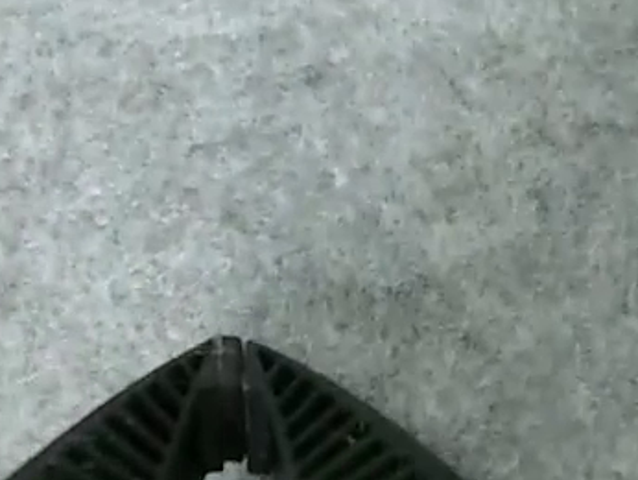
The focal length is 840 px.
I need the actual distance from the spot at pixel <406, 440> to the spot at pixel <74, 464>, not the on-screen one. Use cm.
4 centimeters.

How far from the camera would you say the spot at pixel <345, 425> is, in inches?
4 inches.

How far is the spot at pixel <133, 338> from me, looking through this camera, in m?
0.13 meters.

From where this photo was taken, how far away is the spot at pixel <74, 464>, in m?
0.10 meters.

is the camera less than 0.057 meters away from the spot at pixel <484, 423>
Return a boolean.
False

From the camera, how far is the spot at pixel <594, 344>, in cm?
13 centimeters.

